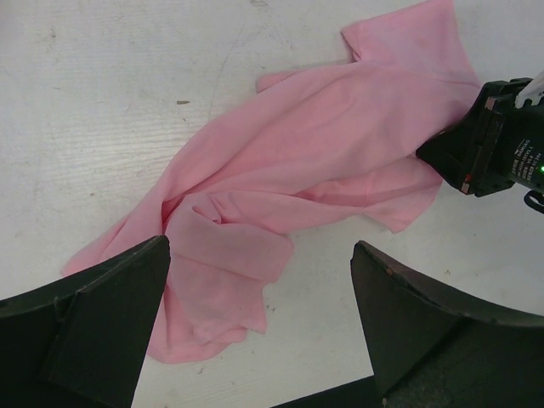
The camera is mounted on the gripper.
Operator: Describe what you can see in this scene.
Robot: A rumpled piece of pink fabric lies across a pale, slightly marked surface. Dark gripper fingers show at the bottom of the view, and a black piece of robotic equipment comes in from the right, next to the fabric.
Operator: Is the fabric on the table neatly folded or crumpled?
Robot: The fabric is crumpled and twisted, with loose folds.
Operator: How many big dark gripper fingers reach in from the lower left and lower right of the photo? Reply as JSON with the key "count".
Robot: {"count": 2}
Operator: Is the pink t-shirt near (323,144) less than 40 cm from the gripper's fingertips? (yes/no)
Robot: yes
